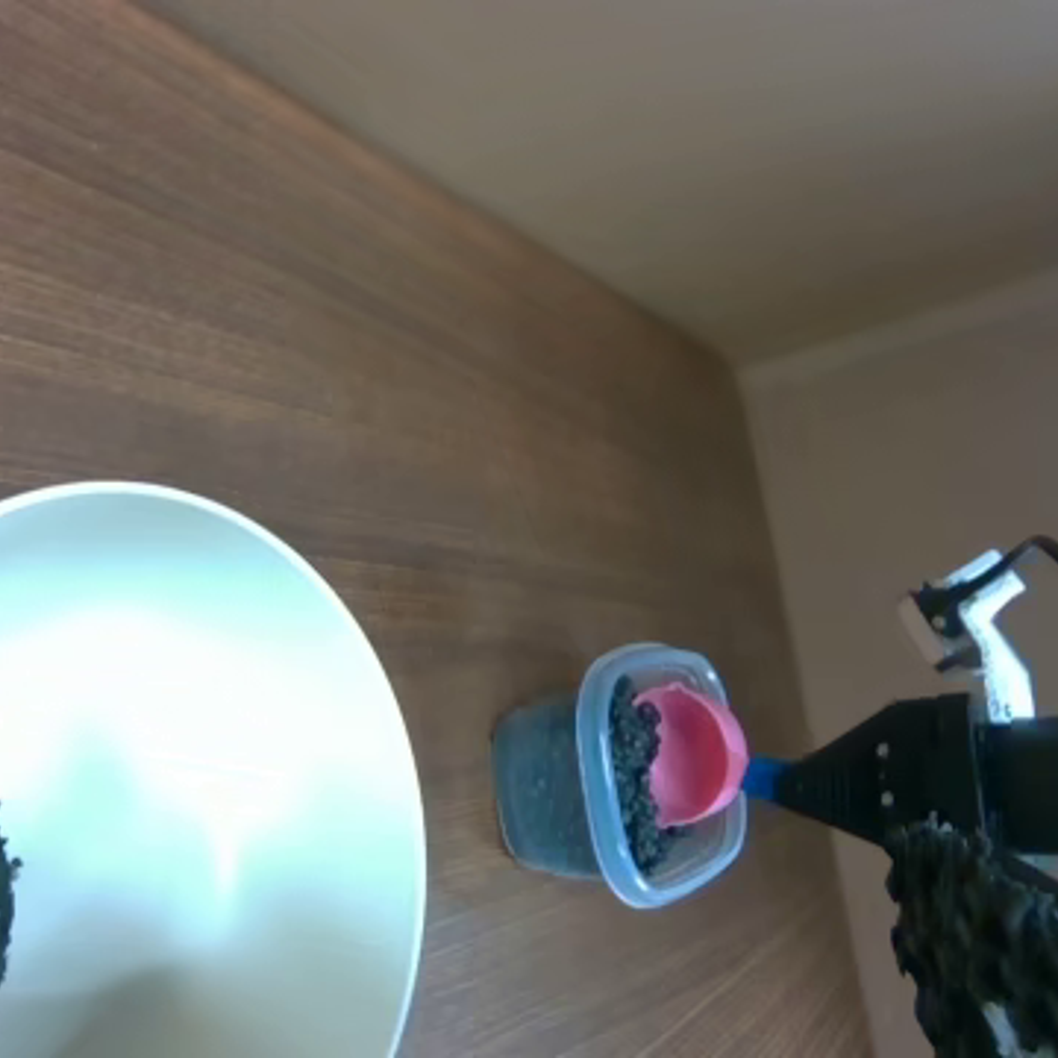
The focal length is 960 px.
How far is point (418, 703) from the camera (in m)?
0.438
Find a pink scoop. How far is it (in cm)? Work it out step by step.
Location: (697, 768)
Edges: (686, 689), (706, 814)
Span in pixels = sqrt((706 - 686)^2 + (814 - 689)^2) = 127 px
Real span: about 6.4 cm
Distance from the camera = focal length * real span / span in pixels = 960 * 6.4 / 127 = 48.4 cm
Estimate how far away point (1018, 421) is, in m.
0.790
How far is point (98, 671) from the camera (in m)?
0.260
